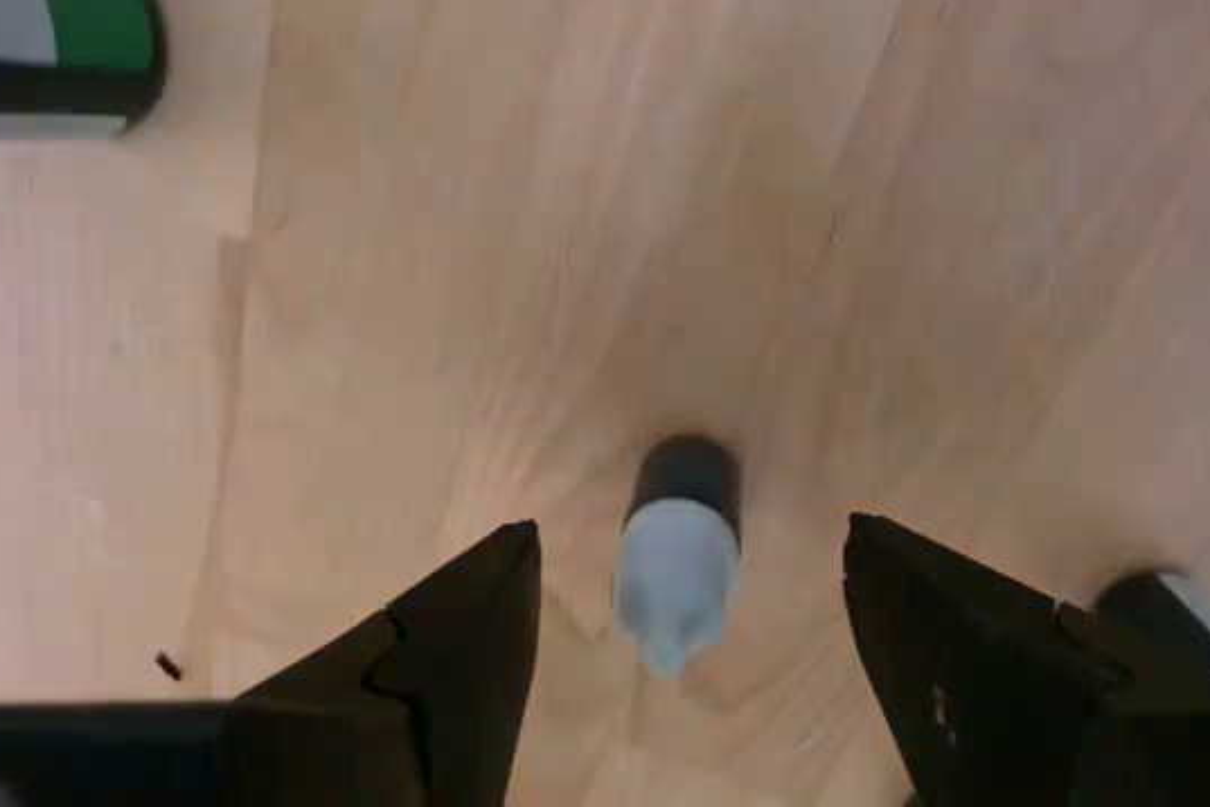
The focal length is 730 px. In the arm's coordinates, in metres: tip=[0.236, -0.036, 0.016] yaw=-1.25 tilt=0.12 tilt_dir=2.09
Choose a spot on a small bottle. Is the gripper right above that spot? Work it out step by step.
Small bottle: at (681, 528)
Going straight down, the gripper lands at: (686, 535)
Gap right in the picture ≈ 0.000 m
Gap up in the picture ≈ 0.006 m
Picture right, in the arm's axes = (cos(yaw), sin(yaw)) = (cos(-1.25), sin(-1.25)) = (0.315, -0.949)
Picture up, in the arm's axes = (-sin(yaw), cos(yaw)) = (0.949, 0.315)
Move = gap right × picture right + gap up × picture up = 0.000 × (0.315, -0.949) + 0.006 × (0.949, 0.315) = (0.006, 0.002) m
New position = tip + move = (0.236, -0.036) + (0.006, 0.002) = (0.242, -0.034) m
Distance to move = √(0.006² + 0.002²) = 0.006 m
Lined up (within 0.02 m)? 0.006 < 0.02, so yes
